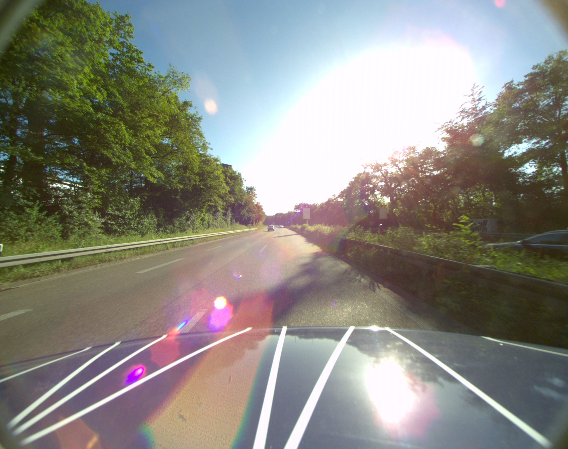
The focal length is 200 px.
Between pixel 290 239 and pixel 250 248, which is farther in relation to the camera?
pixel 290 239

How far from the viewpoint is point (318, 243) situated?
1621 cm

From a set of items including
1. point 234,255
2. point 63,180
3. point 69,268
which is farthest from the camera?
point 63,180

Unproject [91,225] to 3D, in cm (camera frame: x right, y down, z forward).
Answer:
(-1171, -5, 1210)

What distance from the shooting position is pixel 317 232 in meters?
18.7

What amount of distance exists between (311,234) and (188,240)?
41.6ft

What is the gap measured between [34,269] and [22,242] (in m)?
3.78

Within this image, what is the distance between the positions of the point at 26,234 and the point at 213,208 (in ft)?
84.2

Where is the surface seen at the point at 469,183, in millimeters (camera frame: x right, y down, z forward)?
(16844, -3936, 18231)

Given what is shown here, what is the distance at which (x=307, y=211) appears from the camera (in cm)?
3744

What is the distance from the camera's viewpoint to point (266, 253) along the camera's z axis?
11.9 metres

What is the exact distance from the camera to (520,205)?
57.2ft

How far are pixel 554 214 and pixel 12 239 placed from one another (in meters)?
32.6

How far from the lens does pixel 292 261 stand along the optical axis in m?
9.17

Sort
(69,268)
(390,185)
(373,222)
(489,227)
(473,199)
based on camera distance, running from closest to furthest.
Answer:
(69,268)
(489,227)
(473,199)
(390,185)
(373,222)

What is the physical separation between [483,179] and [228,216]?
4028 centimetres

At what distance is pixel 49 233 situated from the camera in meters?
10.4

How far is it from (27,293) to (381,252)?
10242 millimetres

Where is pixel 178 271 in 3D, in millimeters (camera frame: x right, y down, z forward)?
(-4200, 1737, 7836)

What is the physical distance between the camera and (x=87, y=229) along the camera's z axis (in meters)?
12.0

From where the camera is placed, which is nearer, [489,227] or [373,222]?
[489,227]

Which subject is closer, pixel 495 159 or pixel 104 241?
pixel 104 241

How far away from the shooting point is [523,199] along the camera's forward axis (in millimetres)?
18218
